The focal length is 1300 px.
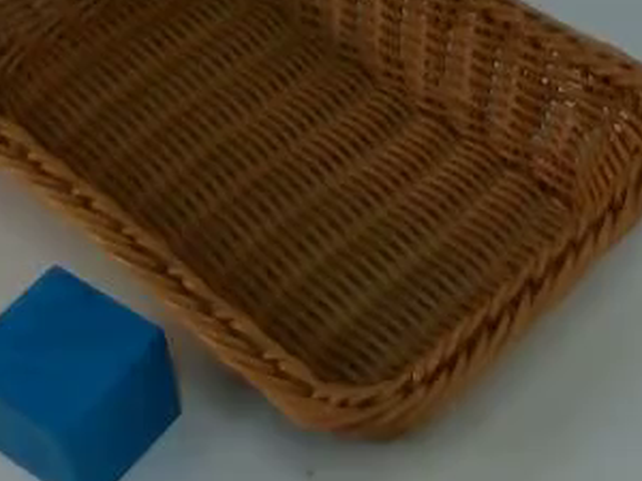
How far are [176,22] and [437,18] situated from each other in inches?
4.78

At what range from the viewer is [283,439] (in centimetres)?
45.1

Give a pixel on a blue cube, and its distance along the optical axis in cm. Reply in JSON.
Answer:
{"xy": [69, 383], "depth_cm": 41.2}

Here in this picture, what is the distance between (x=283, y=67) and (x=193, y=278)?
16.1 cm

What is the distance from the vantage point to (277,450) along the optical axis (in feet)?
1.47

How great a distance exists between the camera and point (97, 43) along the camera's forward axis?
0.56 metres

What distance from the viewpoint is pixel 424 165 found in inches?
20.26

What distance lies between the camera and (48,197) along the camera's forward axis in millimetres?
446

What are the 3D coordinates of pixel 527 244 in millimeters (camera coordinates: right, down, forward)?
(77, 2, 486)

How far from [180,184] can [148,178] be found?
0.044 ft

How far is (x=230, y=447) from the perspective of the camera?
44.9 centimetres

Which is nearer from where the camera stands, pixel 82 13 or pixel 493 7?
pixel 493 7

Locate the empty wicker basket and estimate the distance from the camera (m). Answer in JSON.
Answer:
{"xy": [628, 97], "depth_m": 0.468}

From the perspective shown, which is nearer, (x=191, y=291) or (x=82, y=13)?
(x=191, y=291)

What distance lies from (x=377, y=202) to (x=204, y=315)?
11.7 cm

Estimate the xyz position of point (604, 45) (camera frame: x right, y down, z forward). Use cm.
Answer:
(10.4, -7.1, 47.8)

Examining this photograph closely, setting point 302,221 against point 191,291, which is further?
point 302,221

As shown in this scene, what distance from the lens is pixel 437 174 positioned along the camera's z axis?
20.13 inches

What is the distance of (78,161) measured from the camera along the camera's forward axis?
1.709 feet
